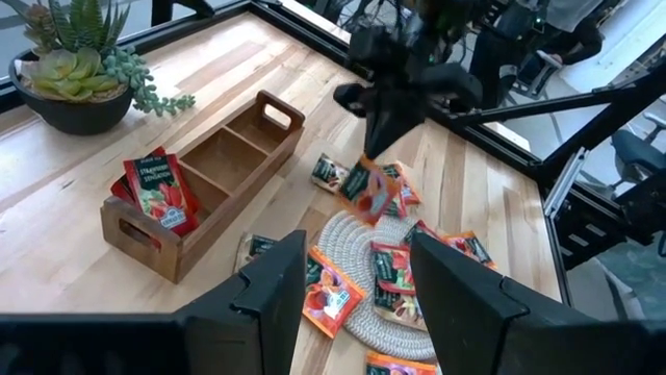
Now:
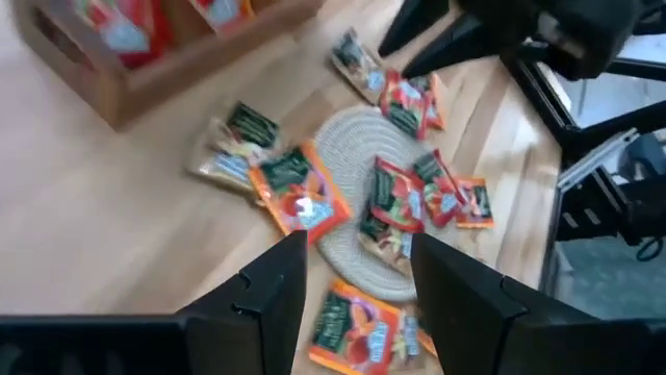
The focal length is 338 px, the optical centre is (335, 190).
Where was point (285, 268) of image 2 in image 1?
on the gripper
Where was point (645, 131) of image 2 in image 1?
[592, 146]
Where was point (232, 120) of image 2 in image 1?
[253, 250]
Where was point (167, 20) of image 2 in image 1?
[194, 197]
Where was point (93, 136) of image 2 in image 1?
[161, 293]
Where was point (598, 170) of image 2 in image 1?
[577, 188]
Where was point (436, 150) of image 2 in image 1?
[420, 221]
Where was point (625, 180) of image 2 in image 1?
[632, 184]
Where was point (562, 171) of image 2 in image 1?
[544, 200]
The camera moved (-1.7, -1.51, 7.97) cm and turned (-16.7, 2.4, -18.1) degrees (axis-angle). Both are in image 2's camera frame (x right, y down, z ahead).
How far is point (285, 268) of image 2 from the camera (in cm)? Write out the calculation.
In image 1: it moves with the camera, so can't triangulate
Estimated depth ≈ 7.7 cm
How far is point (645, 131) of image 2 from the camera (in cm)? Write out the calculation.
In image 1: (592, 146)
Lens distortion: small
Without the rotation = (592, 146) rotated by (16.7, -2.4, 18.1) degrees = (598, 129)
Shift in x = 598 - 645 = -47 px
Pixels from centre = 598 - 335 = 263 px
Depth = (focal length · move right - pixels from centre · move ahead) / shift = (338 · (-1.7) - 263 · 7.97) / (-47) = (-574.6 - 2096.11) / (-47) = -2670.71 / (-47) = 56.8 cm
